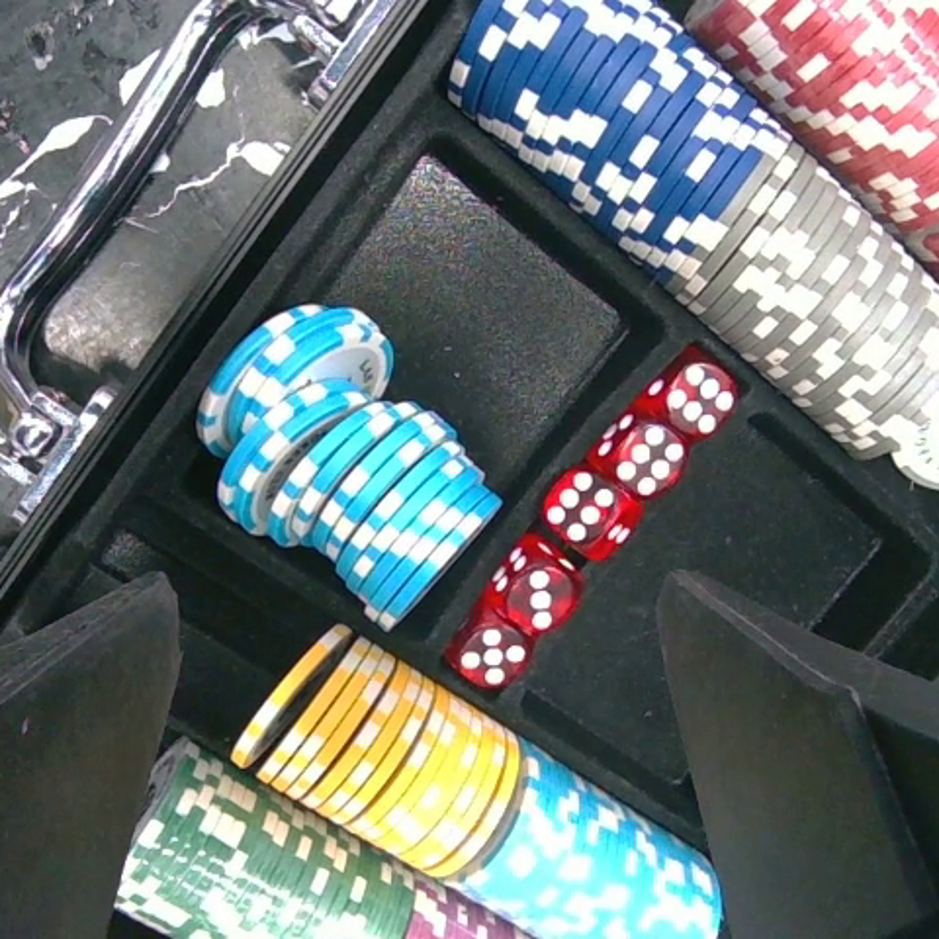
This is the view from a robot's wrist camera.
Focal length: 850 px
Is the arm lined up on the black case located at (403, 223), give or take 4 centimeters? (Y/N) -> Y
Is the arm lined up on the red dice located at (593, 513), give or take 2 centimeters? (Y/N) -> N
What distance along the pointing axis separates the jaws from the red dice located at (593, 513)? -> To be level with the red dice located at (593, 513), the gripper must still advance 4 centimeters.
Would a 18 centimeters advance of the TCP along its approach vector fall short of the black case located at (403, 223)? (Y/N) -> N
